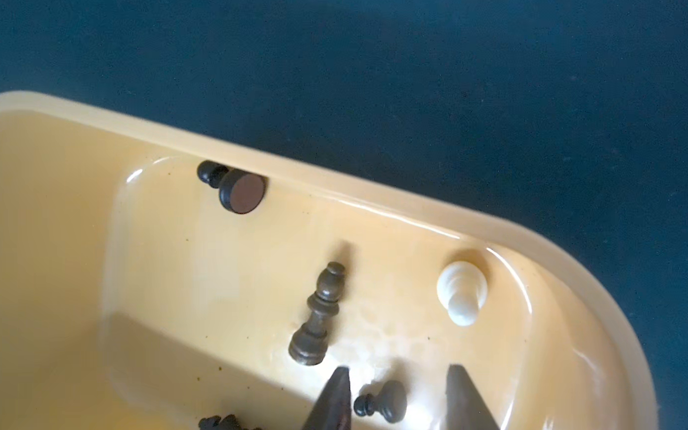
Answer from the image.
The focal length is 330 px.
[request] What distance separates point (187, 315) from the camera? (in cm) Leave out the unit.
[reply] 19.8
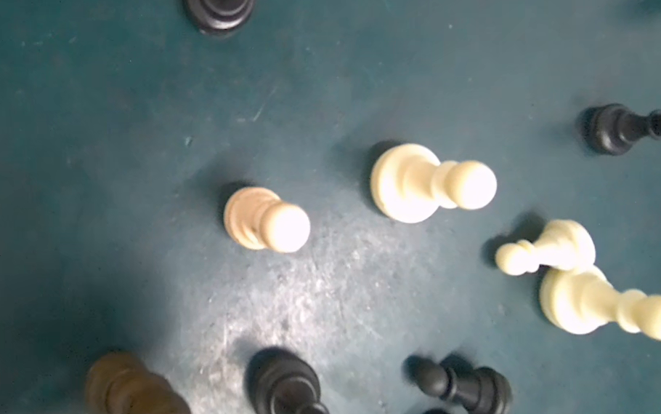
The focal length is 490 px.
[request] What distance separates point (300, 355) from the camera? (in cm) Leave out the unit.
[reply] 14.2
